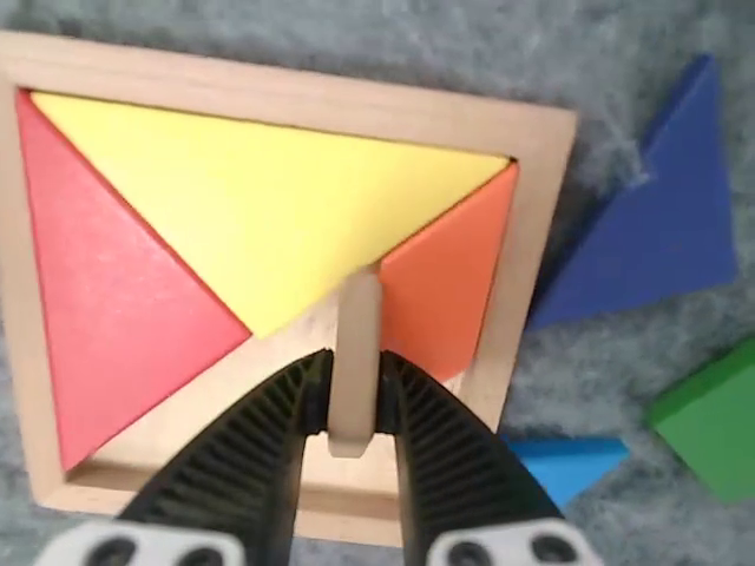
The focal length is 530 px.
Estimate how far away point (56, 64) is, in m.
0.11
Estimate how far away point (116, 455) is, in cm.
15.3
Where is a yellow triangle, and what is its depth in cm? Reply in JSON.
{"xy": [271, 199], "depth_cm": 11.7}
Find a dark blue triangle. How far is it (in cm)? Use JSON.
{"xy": [655, 224], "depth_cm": 11.6}
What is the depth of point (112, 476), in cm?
15.1
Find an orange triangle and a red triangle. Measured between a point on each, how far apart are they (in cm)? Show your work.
Orange triangle: pixel (442, 296), depth ≈ 12.4 cm
Red triangle: pixel (117, 282), depth ≈ 12.6 cm
Gap in the image plane ≈ 7.6 cm
Depth gap = 12.6 − 12.4 = 0.2 cm
Straight-line distance = √(gap in the image plane² + depth gap²) = √(7.6² + 0.2²) = 7.6 cm
